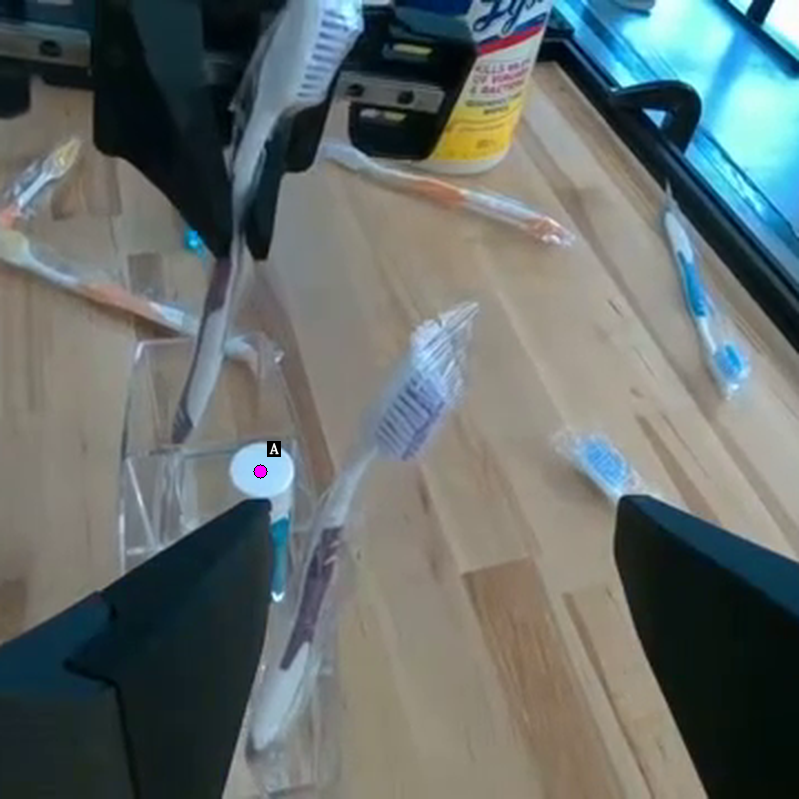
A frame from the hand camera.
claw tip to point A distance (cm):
15.4
